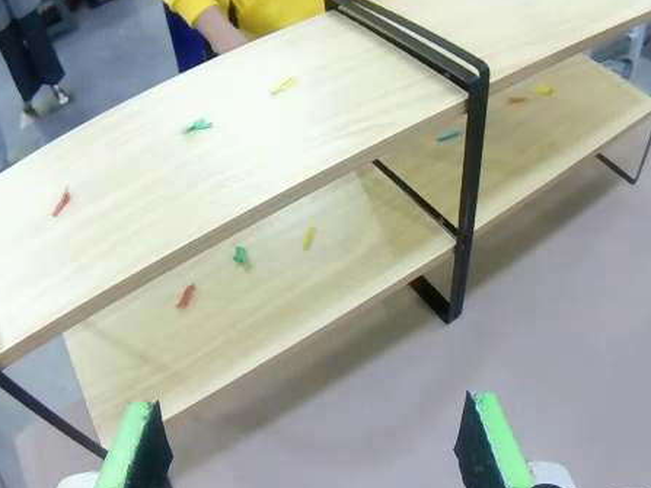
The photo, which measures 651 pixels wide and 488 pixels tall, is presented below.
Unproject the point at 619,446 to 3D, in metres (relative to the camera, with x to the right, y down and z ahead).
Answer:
(0.345, 0.230, 0.518)

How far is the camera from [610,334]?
1.993 feet

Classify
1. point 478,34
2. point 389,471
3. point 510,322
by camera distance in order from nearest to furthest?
point 478,34, point 389,471, point 510,322

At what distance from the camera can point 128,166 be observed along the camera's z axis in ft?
1.27

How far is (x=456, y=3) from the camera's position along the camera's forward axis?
483 millimetres

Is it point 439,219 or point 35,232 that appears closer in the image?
point 35,232

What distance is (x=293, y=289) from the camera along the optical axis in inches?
20.42

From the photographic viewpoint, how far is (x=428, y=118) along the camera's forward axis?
1.240ft

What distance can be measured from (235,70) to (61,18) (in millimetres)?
4088

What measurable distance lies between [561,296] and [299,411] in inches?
14.59

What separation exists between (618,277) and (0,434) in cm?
190.5

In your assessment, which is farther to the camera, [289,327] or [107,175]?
[289,327]

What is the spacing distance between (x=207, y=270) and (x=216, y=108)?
19.3 cm

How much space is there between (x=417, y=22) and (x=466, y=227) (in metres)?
0.20

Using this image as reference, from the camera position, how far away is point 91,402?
1.523 ft

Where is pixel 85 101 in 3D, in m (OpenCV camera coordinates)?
(-1.382, -0.843, 2.779)

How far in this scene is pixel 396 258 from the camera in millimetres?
525

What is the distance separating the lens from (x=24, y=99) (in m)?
2.69

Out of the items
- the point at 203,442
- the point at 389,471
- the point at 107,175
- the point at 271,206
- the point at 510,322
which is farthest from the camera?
the point at 510,322

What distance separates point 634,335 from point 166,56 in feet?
9.73

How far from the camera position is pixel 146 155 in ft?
1.29

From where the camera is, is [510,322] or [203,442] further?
[510,322]

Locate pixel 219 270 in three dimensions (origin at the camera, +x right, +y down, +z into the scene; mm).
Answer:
(-111, 27, 545)
